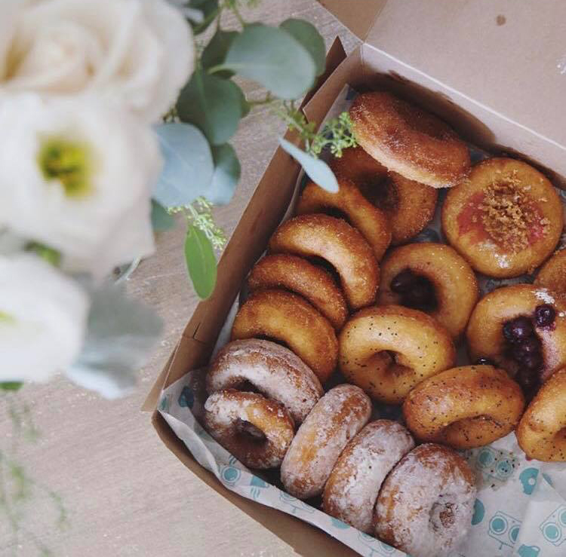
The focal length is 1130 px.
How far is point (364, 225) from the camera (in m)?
0.791
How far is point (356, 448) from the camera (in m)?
0.745
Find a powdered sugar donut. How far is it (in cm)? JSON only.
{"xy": [266, 374], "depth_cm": 75.0}
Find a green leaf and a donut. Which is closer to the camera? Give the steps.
Green leaf: at (272, 60), depth ≈ 52.4 cm
Donut: at (465, 406), depth ≈ 74.8 cm
Compare the depths: 52.4 < 74.8
Answer: green leaf
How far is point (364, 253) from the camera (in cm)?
77.0
